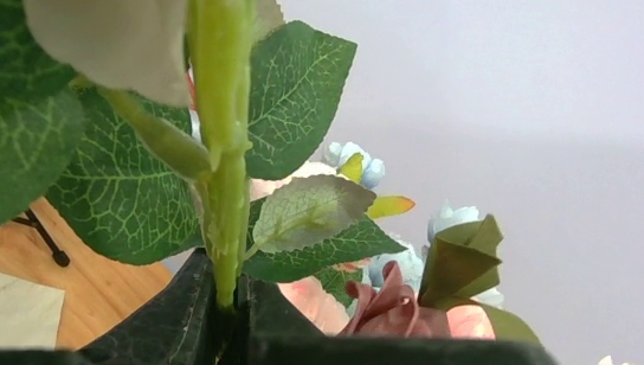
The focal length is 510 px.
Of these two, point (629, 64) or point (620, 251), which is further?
point (620, 251)

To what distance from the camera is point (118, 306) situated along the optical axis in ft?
2.02

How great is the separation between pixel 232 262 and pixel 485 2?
19.51 inches

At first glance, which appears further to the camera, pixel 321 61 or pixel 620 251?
pixel 620 251

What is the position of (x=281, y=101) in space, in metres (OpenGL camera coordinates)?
(-0.010, 0.020, -0.124)

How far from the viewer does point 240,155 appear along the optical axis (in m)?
0.09

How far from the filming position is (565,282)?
0.59 meters

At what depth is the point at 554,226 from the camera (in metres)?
0.57

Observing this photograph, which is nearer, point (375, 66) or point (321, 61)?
point (321, 61)

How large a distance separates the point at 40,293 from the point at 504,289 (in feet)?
1.72

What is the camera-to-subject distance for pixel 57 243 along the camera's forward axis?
0.59 meters

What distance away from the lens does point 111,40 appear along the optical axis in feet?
0.19

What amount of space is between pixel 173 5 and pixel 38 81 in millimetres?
20

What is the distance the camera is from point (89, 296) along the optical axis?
589 millimetres

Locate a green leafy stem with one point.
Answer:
(220,129)

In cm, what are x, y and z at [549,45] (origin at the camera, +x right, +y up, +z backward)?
(21.7, 13.2, -53.0)

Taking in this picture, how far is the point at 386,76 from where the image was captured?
56.5cm

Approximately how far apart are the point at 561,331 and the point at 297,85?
0.58 metres
